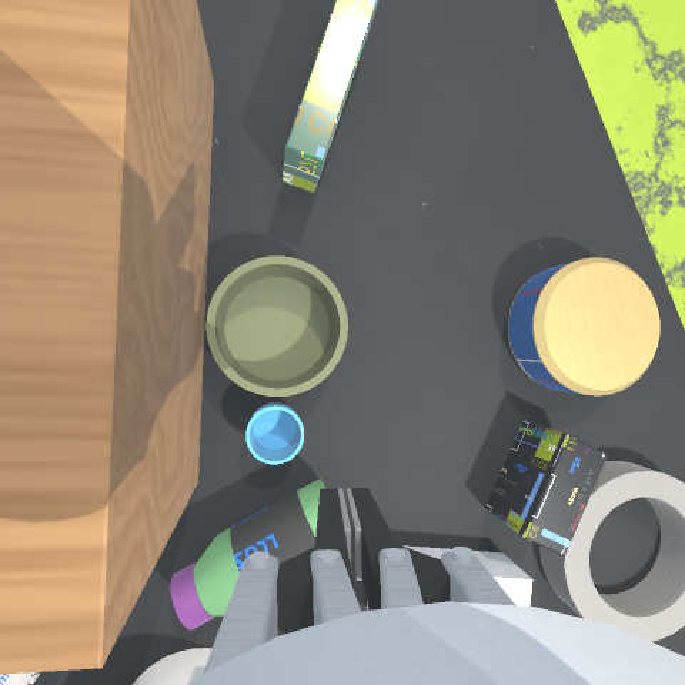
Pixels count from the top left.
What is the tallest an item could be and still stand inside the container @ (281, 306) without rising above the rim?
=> 3 cm
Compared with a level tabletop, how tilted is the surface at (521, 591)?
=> 0 degrees
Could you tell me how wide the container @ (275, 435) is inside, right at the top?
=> 3 cm
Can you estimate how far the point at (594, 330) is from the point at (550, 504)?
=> 11 cm
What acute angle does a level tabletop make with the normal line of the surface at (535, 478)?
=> 0 degrees
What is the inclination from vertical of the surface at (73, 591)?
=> 90 degrees
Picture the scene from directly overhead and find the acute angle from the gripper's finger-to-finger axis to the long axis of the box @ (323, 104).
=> 71 degrees
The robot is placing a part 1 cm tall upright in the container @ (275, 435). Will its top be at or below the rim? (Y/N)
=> Y
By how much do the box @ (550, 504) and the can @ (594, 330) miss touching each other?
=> 3 cm
